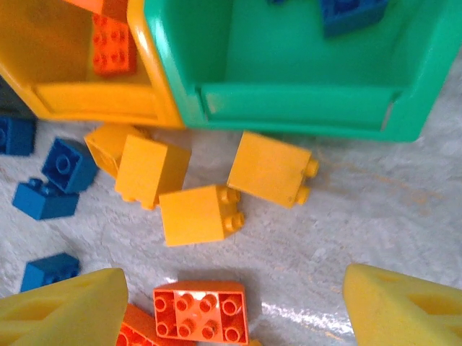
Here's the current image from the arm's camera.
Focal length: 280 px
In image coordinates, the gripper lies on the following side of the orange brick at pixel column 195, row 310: right.
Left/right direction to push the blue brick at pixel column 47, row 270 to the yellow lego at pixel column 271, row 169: right.
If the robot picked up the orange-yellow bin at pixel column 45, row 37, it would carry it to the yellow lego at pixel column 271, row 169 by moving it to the right in the frame.
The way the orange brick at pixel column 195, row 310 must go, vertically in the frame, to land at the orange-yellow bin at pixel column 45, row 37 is up.
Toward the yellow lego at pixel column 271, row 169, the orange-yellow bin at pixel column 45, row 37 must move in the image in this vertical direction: down.
